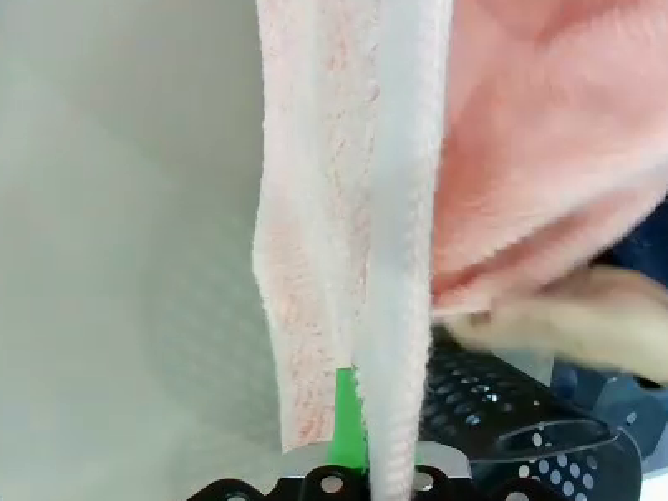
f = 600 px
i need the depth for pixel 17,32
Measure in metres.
0.428 m.
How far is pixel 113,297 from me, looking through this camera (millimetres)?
497 mm.
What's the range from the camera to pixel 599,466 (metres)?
0.472 m.
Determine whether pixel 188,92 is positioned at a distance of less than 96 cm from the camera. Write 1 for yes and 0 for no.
1
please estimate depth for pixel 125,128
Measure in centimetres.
46.6 cm.
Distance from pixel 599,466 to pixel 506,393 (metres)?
0.155 m.
